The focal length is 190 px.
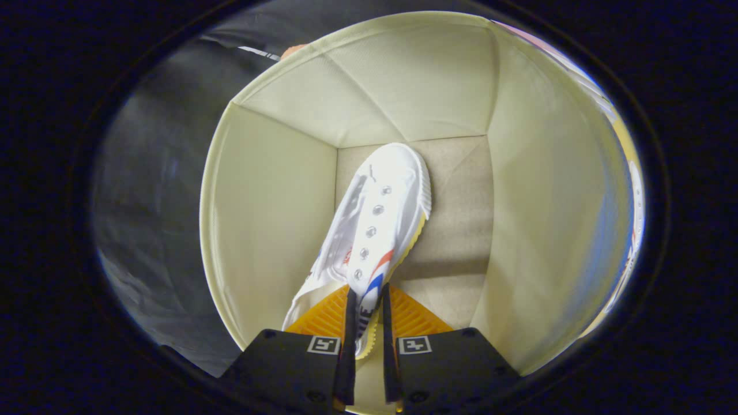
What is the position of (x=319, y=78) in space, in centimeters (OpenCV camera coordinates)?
(-3.4, -9.9, 8.5)

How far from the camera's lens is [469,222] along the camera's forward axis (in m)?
0.176

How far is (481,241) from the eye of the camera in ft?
0.558

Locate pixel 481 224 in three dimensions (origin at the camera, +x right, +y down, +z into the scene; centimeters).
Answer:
(10.9, 1.1, 16.9)

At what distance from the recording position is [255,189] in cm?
13.6

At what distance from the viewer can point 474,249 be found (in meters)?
0.174

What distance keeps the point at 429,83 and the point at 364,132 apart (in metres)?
0.095

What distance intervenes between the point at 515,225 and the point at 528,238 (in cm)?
2.4

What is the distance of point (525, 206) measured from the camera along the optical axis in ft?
0.295

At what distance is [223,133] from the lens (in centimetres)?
9.8

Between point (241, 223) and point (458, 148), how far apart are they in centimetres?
21.9

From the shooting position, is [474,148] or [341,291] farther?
[474,148]

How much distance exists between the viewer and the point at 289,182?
0.560ft

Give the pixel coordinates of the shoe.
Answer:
(377, 222)

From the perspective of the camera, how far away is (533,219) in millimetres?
79

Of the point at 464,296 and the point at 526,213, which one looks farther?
the point at 464,296

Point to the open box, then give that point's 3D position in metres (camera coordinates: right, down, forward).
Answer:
(271, 202), at (-0.092, -0.013, 0.153)

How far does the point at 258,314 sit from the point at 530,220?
0.236m
